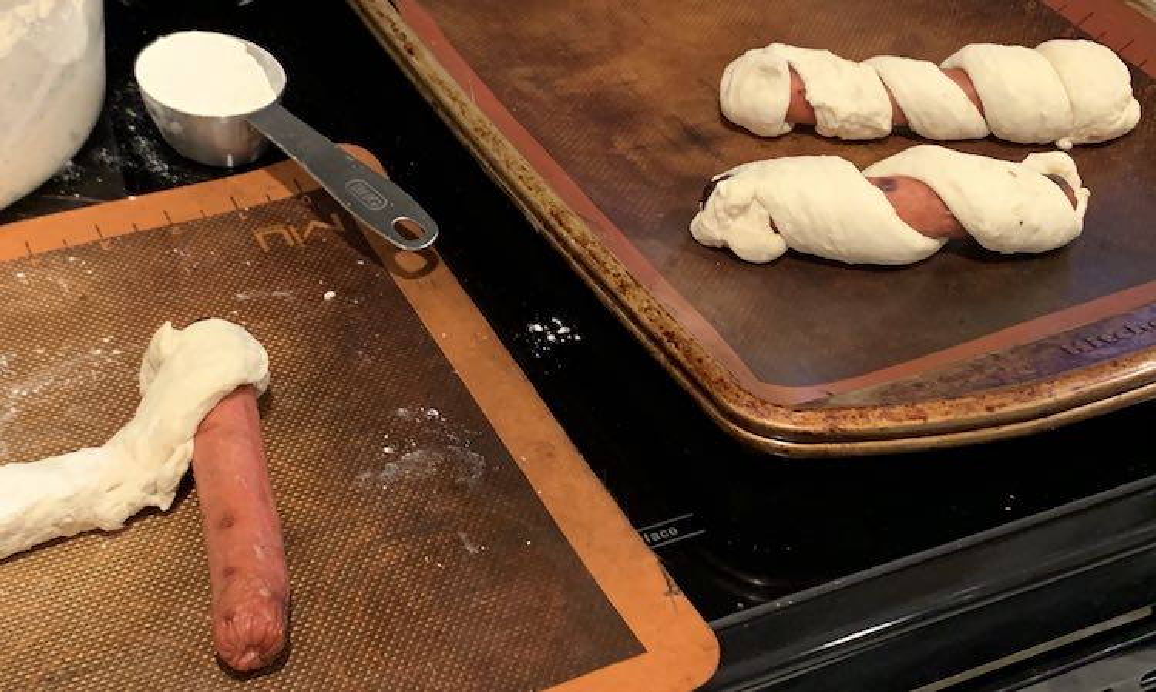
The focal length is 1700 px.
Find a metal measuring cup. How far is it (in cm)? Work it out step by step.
Pixel: (299, 148)
Endpoints: (133, 71), (435, 225)
Span in pixels = sqrt((435 - 133)^2 + (225 - 71)^2) = 339 px
True span: about 13.5 cm
Depth = focal length * true span / span in pixels = 1700 * 13.5 / 339 = 67.7 cm
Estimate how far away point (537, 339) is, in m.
0.658
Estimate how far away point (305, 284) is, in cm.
64.8
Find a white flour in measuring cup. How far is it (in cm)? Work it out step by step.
Pixel: (204, 74)
Endpoints: (137, 60), (276, 93)
Span in pixels = sqrt((276 - 137)^2 + (93 - 60)^2) = 143 px
True span: about 6.0 cm
Depth = focal length * true span / span in pixels = 1700 * 6.0 / 143 = 71.3 cm
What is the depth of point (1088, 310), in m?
0.686
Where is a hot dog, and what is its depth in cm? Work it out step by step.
Pixel: (917, 204)
Endpoints: (705, 194), (1075, 204)
Span in pixels = sqrt((1075 - 705)^2 + (204 - 194)^2) = 370 px
True span: about 14.8 cm
Depth = focal length * true span / span in pixels = 1700 * 14.8 / 370 = 68.0 cm
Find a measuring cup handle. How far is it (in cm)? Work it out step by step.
Pixel: (347, 179)
Endpoints: (258, 111), (432, 242)
Span in pixels = sqrt((432 - 258)^2 + (242 - 111)^2) = 218 px
True span: about 8.5 cm
Depth = focal length * true span / span in pixels = 1700 * 8.5 / 218 = 66.3 cm
